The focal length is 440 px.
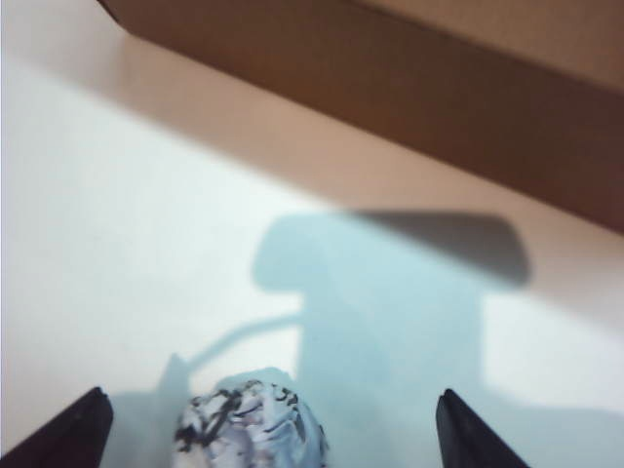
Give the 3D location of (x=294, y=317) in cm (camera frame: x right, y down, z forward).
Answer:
(-0.7, 2.6, 13.7)

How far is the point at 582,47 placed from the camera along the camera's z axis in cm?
8.2

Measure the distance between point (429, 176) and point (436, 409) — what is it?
7.0 cm

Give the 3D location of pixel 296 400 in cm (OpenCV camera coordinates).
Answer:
(-0.6, 4.6, 12.3)

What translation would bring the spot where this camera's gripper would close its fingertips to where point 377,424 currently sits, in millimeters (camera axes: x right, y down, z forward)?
(26, 18, 32)

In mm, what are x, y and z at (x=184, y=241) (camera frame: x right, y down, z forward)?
(-44, 3, 146)

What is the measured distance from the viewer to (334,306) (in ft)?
0.45

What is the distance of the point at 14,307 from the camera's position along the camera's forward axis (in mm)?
147

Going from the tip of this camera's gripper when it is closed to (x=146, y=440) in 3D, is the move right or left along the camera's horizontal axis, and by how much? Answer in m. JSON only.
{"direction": "left", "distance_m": 0.042}

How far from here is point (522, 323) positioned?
130mm

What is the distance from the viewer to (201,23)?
0.13 meters

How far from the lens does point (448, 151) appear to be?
0.13 metres

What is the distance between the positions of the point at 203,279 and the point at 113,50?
0.312ft

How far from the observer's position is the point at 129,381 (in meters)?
0.14

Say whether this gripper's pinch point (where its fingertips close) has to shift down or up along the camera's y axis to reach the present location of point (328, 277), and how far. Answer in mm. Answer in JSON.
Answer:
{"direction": "up", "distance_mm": 23}

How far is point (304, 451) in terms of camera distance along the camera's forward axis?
11.3cm

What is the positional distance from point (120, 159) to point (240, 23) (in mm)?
67

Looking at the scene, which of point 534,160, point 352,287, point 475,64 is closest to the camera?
point 475,64

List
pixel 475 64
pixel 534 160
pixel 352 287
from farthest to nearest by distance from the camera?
pixel 352 287 > pixel 534 160 > pixel 475 64

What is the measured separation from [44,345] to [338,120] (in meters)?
0.12

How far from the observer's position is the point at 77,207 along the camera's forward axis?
0.15 meters

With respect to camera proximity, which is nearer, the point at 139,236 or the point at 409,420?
the point at 409,420

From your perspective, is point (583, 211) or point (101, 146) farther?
point (101, 146)

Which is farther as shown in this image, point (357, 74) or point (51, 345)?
point (51, 345)

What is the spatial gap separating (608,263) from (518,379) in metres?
0.04

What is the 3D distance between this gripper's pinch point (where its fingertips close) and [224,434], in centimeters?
2.3

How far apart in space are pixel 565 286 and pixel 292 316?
0.267 ft
